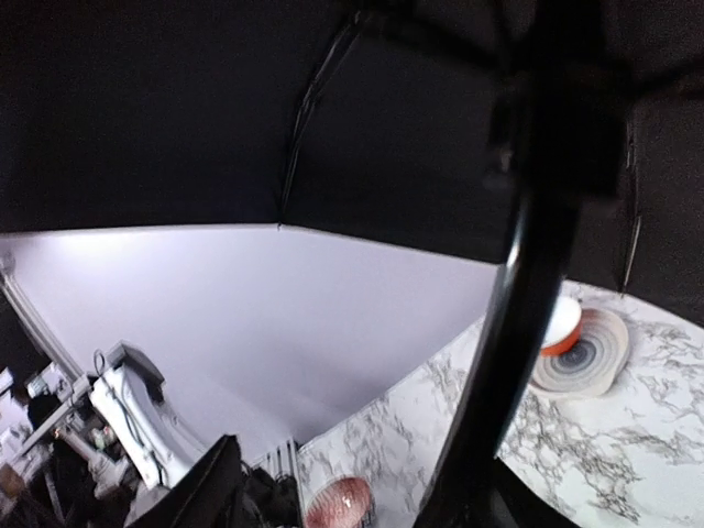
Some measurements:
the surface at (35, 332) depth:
26 inches
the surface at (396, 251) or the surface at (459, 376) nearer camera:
the surface at (459, 376)
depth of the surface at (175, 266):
28 inches
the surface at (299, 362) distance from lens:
31 inches
